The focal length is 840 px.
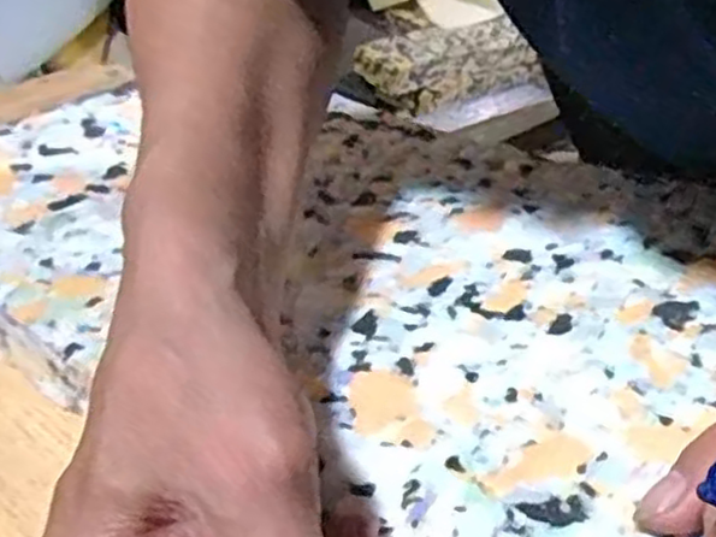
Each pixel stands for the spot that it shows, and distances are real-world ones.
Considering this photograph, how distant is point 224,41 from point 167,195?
0.261ft

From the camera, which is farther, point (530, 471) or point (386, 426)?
point (386, 426)

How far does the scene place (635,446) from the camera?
0.24 metres

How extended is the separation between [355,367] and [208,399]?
114mm

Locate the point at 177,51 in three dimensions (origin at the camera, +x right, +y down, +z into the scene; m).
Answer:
(-0.059, -0.072, 0.306)

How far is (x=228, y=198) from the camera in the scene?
0.866 feet

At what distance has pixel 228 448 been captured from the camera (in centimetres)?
18.5

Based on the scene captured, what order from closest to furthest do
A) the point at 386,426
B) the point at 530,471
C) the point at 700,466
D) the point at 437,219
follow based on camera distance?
the point at 700,466, the point at 530,471, the point at 386,426, the point at 437,219

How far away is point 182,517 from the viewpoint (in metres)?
0.19

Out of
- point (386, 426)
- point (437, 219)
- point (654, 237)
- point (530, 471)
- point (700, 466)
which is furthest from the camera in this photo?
point (437, 219)

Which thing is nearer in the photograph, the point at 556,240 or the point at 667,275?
the point at 667,275

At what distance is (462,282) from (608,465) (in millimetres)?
119

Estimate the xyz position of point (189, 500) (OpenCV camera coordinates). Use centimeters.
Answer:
(-3.6, 5.2, 18.5)

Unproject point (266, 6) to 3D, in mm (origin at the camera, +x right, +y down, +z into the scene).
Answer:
(-31, -93, 325)

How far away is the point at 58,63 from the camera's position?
1.68 m

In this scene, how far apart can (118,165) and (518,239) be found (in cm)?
20.9

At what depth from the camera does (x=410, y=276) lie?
13.82 inches

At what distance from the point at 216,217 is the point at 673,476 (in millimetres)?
150

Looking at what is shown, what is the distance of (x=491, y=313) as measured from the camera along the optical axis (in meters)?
0.32

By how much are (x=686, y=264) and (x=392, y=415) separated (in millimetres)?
143

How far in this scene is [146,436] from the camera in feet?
0.64

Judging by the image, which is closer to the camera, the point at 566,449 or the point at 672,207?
the point at 566,449

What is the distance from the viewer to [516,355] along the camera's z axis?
294 millimetres
